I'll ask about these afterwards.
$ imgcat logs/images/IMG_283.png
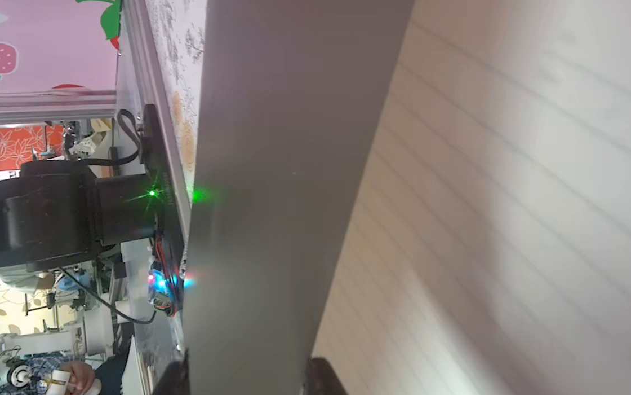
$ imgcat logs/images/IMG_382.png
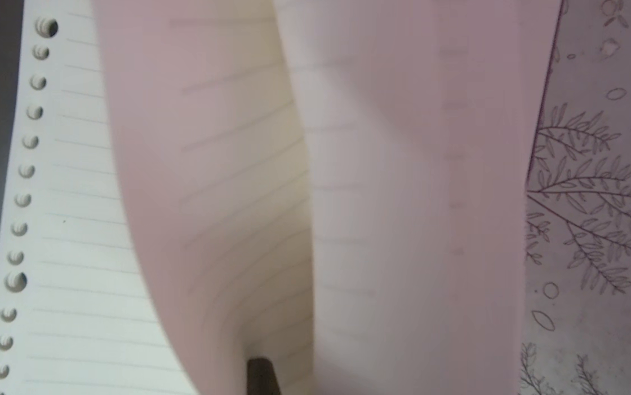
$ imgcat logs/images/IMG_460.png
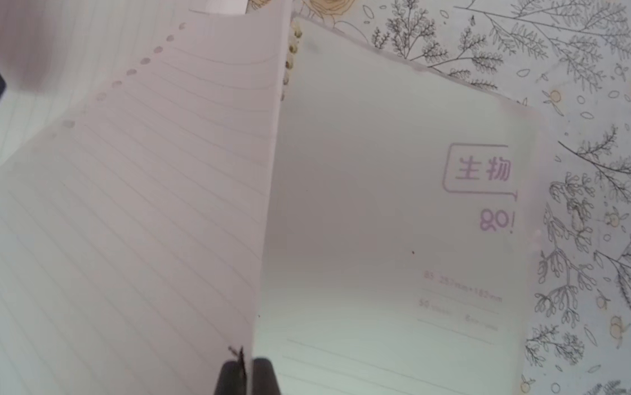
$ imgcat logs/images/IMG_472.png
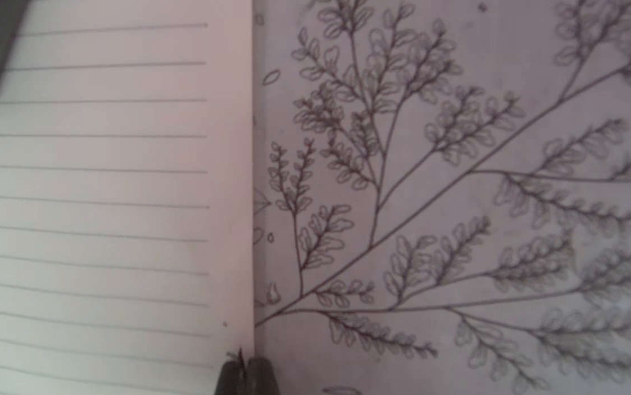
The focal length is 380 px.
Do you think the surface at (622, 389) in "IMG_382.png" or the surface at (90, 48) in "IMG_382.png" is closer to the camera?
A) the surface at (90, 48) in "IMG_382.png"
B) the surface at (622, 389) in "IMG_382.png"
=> A
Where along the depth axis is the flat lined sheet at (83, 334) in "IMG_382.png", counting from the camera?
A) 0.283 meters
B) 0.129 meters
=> B
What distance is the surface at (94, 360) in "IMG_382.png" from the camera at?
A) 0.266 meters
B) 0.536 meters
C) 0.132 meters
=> C
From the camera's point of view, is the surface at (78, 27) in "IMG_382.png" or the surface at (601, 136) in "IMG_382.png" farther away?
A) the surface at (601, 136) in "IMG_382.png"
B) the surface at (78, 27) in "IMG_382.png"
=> A
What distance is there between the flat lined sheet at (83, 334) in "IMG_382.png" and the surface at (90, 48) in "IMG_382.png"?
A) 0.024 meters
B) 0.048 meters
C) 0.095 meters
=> C
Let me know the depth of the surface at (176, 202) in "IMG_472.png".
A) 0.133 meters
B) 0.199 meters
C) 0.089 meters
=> C
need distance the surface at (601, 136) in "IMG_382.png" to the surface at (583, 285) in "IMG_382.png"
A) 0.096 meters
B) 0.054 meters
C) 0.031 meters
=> B
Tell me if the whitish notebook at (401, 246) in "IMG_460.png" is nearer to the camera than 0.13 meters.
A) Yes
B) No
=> B
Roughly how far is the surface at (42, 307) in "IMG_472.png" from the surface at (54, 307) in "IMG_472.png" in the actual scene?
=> 0.004 meters.
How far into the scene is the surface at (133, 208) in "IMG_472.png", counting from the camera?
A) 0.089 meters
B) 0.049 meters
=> A
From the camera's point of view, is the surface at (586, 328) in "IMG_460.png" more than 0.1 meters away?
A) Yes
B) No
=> A
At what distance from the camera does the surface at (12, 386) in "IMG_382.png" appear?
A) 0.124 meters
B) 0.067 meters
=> A
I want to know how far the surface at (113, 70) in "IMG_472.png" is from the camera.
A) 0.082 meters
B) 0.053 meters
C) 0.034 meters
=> A
